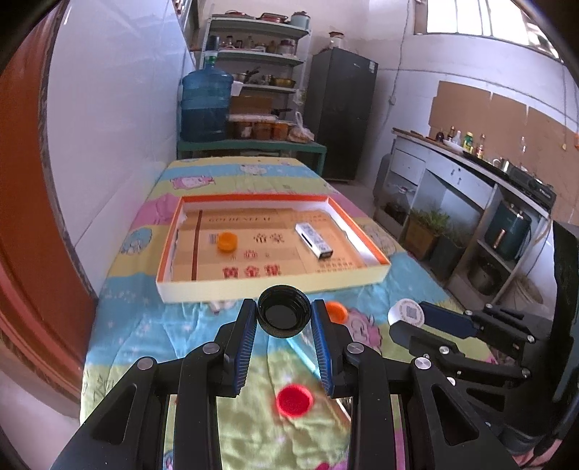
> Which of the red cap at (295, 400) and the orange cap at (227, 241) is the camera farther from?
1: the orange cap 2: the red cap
1
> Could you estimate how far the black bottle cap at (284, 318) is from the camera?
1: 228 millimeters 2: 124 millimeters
2
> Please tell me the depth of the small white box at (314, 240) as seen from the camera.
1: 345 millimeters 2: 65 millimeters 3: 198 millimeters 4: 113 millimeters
1
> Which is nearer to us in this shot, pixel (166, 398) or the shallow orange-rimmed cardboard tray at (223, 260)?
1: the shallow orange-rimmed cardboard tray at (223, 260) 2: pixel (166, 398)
2
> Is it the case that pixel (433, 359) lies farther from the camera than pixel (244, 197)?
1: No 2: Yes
1
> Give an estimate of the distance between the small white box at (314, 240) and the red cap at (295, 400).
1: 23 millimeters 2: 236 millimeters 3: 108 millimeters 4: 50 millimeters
2
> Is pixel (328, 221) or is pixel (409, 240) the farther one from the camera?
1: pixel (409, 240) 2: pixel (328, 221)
1
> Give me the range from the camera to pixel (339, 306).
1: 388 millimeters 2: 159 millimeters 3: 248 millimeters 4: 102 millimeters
3
